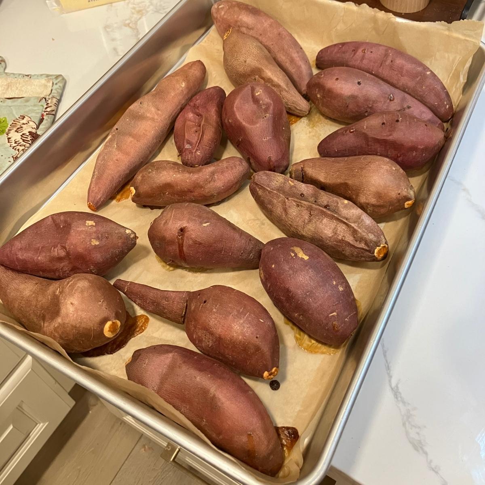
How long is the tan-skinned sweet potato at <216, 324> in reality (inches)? 6.8 inches
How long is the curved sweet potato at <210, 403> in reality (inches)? 6.6 inches
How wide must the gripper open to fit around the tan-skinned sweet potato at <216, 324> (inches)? 2.7 inches
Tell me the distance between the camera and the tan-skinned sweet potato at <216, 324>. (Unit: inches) 26.1 inches
